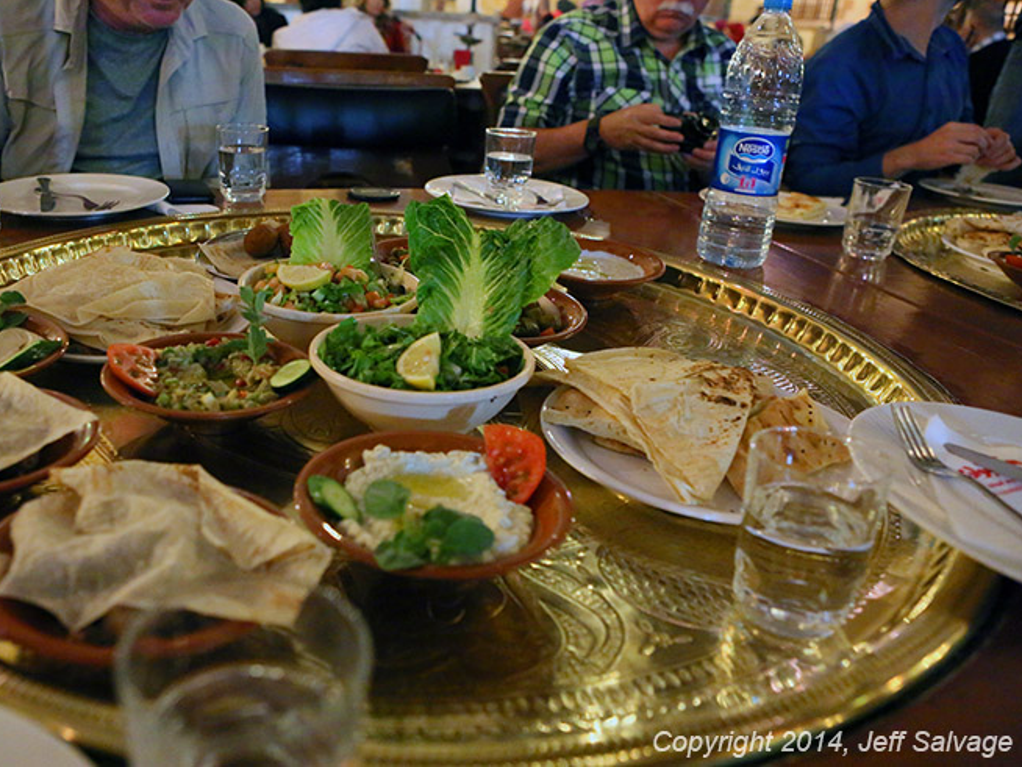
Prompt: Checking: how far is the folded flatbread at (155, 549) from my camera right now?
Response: Maybe 0.465m.

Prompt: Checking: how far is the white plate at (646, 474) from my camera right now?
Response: Maybe 0.632m.

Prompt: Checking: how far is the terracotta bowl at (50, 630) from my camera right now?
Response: Maybe 0.443m.

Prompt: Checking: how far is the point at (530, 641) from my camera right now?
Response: Maybe 0.496m.

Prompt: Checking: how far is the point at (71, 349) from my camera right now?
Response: Maybe 0.750m.

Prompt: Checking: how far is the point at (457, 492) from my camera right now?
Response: Maybe 0.550m.

